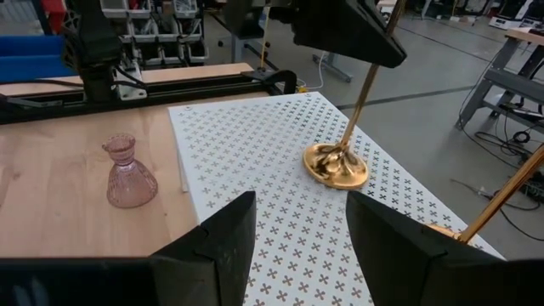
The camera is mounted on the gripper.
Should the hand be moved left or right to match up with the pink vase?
Left
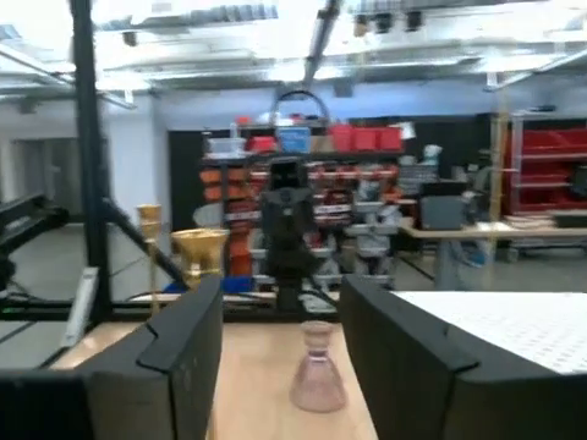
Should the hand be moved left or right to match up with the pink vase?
Right
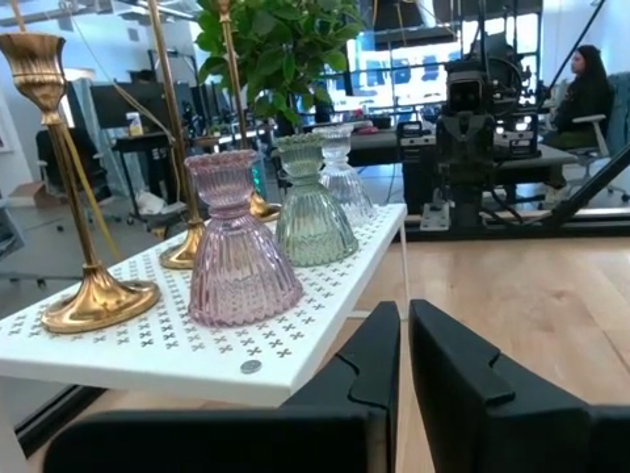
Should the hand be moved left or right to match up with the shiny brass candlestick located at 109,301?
Left
